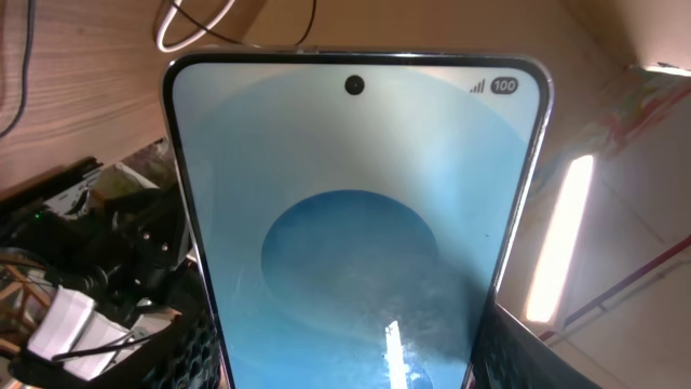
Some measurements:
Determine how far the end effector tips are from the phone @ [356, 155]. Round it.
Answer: Approximately 5 centimeters.
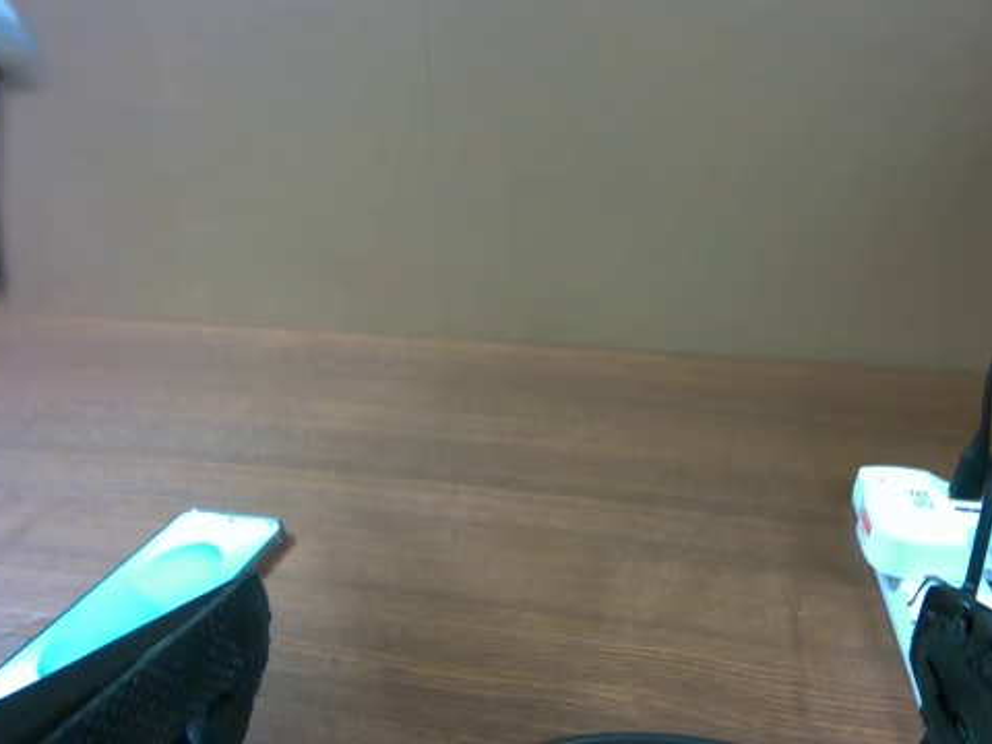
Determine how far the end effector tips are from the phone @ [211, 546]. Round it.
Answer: Approximately 35 centimeters.
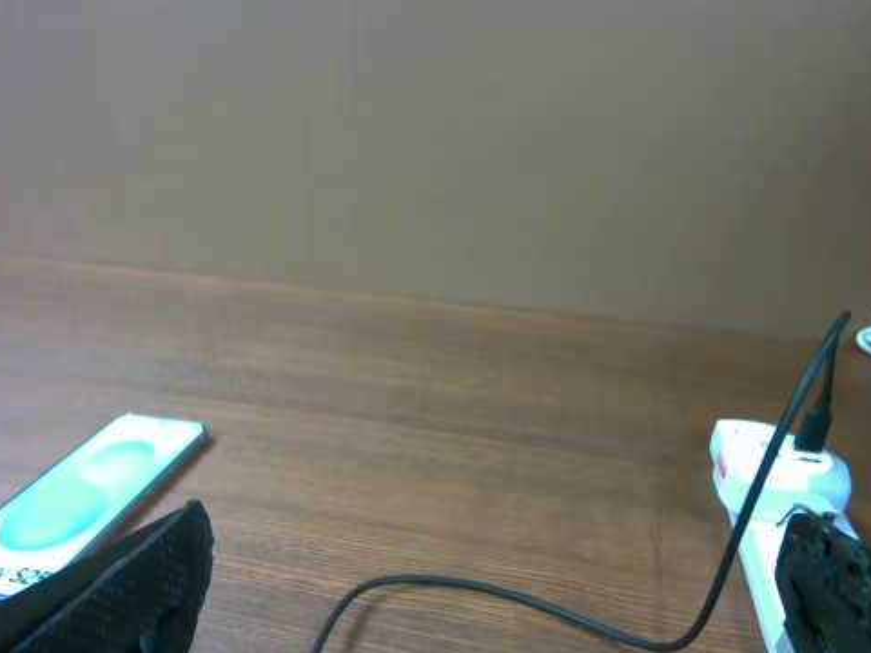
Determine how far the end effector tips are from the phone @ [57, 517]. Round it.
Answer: Approximately 34 centimeters.
